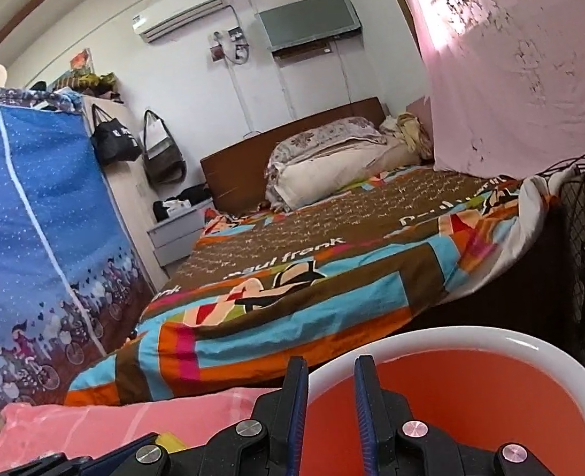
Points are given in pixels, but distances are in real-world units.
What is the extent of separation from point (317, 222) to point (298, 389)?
1.256m

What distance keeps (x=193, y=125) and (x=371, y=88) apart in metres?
1.419

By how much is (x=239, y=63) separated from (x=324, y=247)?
6.660 feet

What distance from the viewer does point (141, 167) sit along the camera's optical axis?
235.3 centimetres

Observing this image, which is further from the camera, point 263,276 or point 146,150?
point 146,150

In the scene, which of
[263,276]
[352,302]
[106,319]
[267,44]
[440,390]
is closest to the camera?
[440,390]

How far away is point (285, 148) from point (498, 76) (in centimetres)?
137.9

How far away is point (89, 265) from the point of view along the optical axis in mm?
1331

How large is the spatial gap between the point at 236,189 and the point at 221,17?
4.902 feet

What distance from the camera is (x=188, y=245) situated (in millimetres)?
2151

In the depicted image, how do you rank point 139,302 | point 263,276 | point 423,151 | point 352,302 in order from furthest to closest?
point 423,151 > point 139,302 > point 263,276 > point 352,302

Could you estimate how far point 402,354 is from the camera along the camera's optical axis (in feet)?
0.935

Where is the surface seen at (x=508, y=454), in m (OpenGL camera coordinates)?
(0.051, -0.050, -0.052)

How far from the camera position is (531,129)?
2.831ft

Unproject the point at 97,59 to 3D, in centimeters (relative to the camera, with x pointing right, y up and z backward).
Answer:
(-179.3, 166.7, -228.0)

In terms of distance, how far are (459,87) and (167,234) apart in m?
1.939

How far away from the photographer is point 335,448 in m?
0.270

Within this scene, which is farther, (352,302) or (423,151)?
(423,151)

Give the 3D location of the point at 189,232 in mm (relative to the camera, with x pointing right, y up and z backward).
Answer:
(-695, 51, -2154)

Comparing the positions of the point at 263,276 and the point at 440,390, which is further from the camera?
the point at 263,276

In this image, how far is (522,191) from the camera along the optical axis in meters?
0.542

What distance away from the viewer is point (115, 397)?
1.764ft

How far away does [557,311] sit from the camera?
0.511 metres
